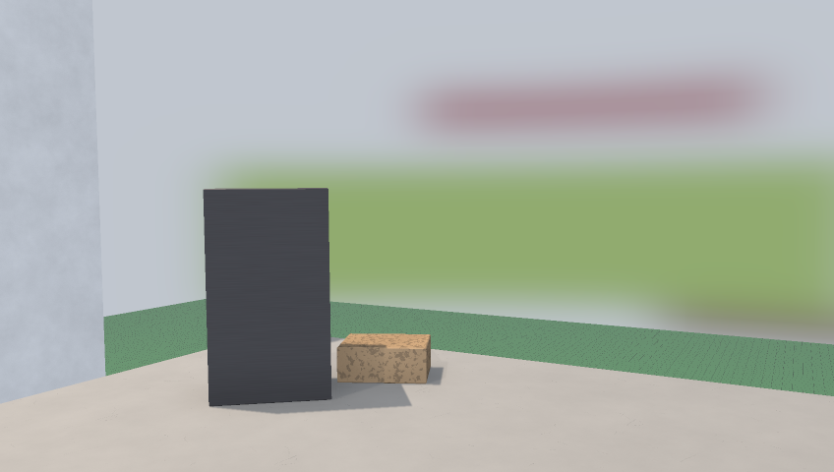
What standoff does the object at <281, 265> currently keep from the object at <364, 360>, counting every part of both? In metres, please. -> 0.006
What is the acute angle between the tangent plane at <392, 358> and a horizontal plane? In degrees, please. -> 90
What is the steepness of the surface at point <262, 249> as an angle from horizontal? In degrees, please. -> 90
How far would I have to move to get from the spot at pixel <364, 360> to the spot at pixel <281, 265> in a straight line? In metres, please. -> 0.117
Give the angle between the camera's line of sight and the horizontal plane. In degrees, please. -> 3
